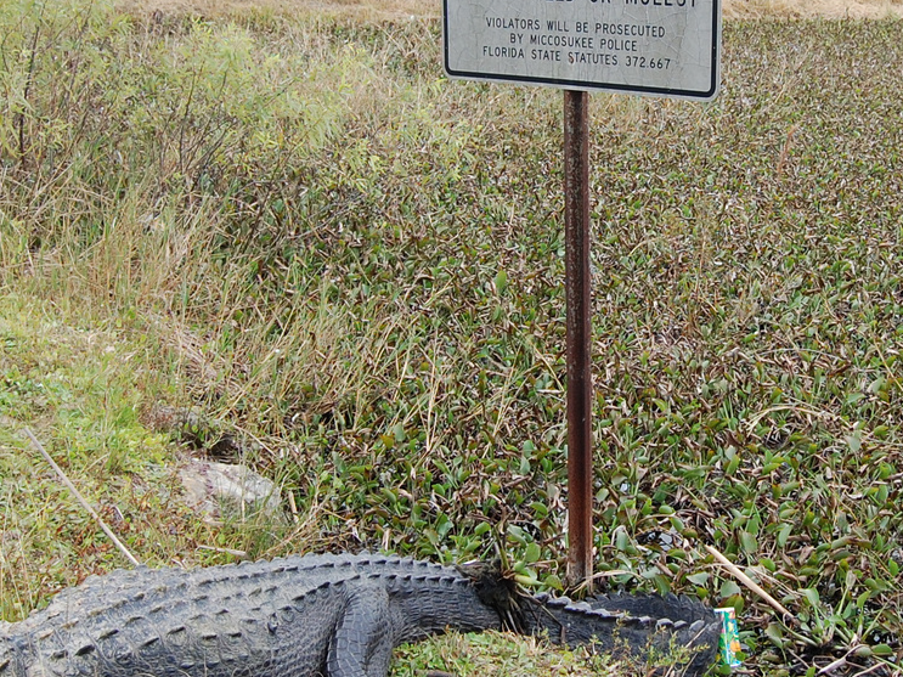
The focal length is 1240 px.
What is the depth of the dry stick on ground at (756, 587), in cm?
361.3
